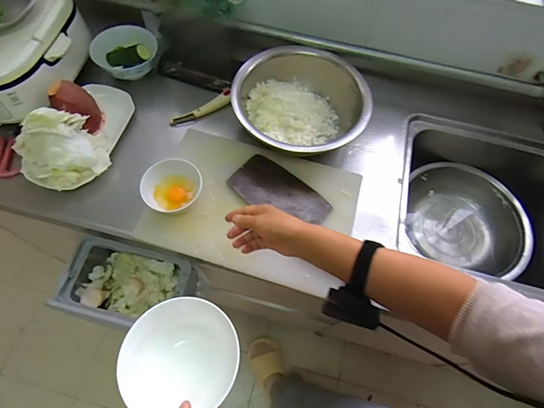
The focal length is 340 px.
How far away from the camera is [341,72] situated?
0.792 m

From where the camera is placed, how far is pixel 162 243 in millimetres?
679

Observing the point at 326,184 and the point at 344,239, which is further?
the point at 326,184

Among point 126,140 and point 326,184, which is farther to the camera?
point 126,140

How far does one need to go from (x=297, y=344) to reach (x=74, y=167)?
1016 mm

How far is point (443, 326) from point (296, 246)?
0.657ft

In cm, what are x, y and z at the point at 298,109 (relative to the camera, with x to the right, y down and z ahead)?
(6.1, -21.5, 77.2)

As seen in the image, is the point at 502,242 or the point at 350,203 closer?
the point at 350,203

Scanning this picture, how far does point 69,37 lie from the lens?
815 millimetres

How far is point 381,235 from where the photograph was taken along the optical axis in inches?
27.41

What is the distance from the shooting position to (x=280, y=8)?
882mm

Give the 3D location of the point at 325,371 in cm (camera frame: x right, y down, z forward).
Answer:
(20.8, 65.1, 132.4)

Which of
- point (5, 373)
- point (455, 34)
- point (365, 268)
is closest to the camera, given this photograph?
point (365, 268)

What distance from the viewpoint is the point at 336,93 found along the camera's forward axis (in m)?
0.824

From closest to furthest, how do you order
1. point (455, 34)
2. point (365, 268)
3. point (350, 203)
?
1. point (365, 268)
2. point (350, 203)
3. point (455, 34)

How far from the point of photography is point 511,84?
0.774 meters

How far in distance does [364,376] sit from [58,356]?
48.61 inches

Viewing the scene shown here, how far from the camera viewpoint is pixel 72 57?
807mm

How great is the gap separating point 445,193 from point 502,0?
1.497 ft

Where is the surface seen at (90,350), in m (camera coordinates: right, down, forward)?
(-0.751, 0.607, 1.408)

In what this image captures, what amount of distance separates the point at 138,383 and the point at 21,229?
120.2cm

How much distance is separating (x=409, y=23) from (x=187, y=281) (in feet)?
2.648

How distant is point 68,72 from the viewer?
795 mm
